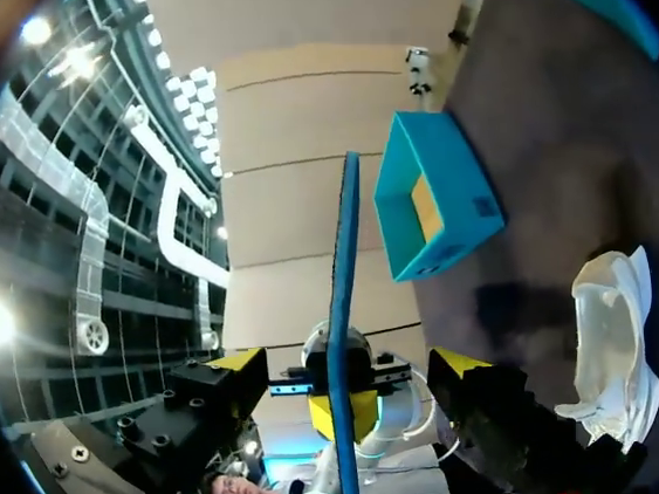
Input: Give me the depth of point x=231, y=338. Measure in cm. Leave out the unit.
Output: 155.0
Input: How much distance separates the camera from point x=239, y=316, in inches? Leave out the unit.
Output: 65.6
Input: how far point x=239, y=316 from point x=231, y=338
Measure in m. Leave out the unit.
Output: 0.181
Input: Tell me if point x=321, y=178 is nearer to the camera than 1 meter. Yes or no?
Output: no
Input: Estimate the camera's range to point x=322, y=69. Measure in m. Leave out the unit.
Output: 1.768
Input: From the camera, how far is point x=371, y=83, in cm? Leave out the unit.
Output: 184.2
